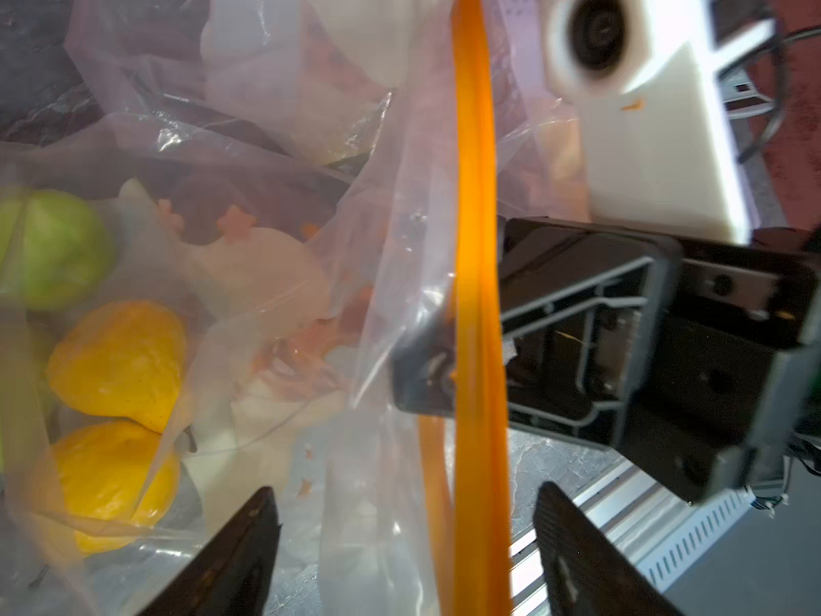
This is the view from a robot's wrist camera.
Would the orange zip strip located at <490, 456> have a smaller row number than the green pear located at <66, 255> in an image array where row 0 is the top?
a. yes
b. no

b

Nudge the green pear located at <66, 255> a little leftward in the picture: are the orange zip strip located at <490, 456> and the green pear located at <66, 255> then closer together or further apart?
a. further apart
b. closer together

a

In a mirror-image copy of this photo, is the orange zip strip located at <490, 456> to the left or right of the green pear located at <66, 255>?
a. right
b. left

b

